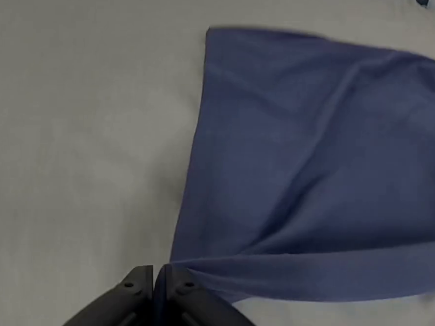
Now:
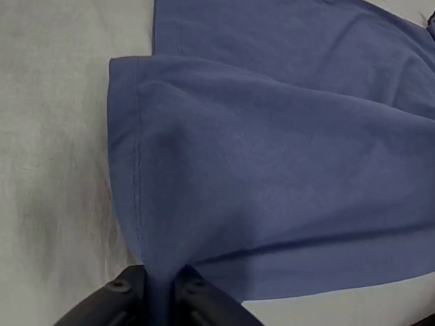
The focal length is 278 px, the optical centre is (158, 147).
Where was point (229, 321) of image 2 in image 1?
on the gripper
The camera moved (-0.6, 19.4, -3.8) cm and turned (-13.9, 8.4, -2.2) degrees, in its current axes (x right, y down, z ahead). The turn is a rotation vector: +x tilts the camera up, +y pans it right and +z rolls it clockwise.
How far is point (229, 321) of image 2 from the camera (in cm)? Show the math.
In image 1: it moves with the camera, so can't triangulate
Depth ≈ 6.7 cm
